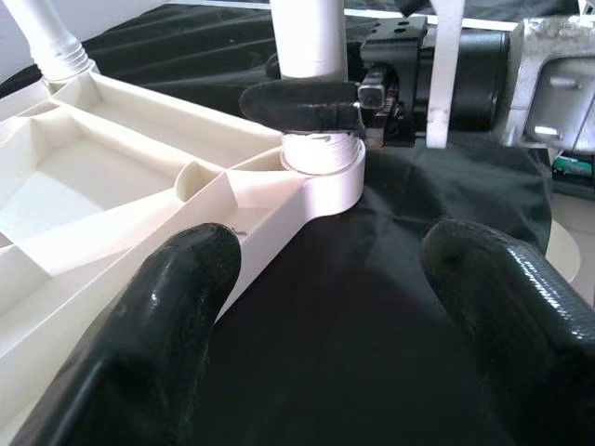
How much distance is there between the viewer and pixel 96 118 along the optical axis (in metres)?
0.33

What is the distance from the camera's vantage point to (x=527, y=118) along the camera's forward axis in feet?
0.53

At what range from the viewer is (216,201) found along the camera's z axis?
25.8 centimetres

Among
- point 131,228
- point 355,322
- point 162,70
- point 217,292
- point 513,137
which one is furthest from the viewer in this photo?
point 162,70

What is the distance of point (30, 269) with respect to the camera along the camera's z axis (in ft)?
0.81

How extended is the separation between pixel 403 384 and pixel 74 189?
0.29 meters

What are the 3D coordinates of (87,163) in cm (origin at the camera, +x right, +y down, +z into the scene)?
(-18.6, -5.1, 33.1)

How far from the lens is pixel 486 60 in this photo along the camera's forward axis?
0.16 m

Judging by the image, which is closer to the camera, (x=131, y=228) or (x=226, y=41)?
(x=131, y=228)

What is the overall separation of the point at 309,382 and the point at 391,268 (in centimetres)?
8.7

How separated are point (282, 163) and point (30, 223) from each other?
198 mm

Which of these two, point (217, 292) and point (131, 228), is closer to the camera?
point (217, 292)

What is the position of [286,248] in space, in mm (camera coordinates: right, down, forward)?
(-9, 19, 259)

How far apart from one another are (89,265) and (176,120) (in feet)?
0.50

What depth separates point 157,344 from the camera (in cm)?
5.9

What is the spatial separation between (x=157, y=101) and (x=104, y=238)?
0.475 feet

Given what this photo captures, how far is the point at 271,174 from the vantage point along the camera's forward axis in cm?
25.3

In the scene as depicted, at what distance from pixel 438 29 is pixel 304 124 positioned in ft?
0.25

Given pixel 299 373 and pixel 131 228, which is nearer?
pixel 299 373

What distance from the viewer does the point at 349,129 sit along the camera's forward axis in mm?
192

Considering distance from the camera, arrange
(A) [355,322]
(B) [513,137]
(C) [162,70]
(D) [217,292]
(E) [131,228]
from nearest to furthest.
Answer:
(D) [217,292] < (B) [513,137] < (A) [355,322] < (E) [131,228] < (C) [162,70]

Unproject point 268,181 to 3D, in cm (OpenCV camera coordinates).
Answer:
(-2.1, -2.7, 25.6)

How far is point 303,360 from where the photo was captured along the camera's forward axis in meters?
0.21
